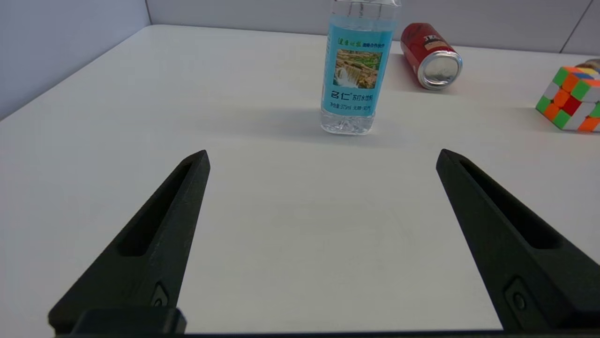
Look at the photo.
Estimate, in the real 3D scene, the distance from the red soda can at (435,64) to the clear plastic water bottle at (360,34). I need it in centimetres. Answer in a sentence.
My estimate is 19.0 centimeters.
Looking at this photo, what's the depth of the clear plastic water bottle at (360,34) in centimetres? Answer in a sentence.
I'd say 25.8 centimeters.
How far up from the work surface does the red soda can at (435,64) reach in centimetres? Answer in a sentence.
I'd say 5.6 centimeters.
